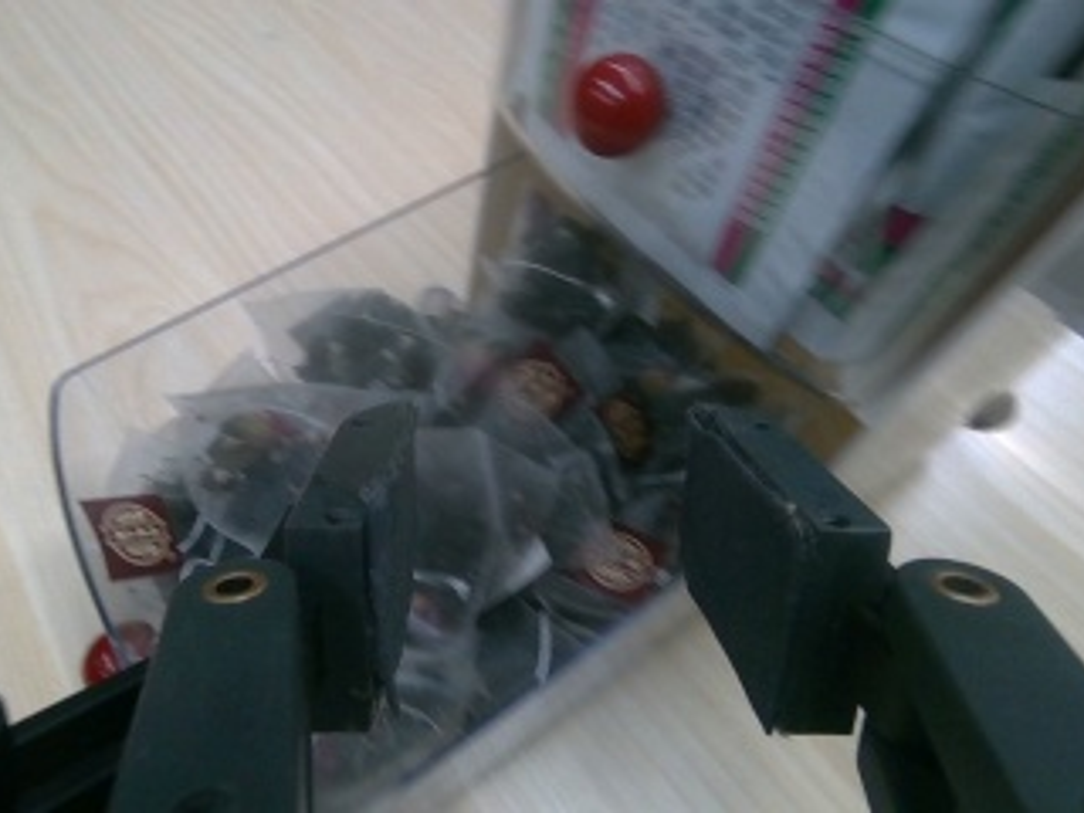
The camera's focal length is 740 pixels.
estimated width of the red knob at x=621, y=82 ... 1.5 centimeters
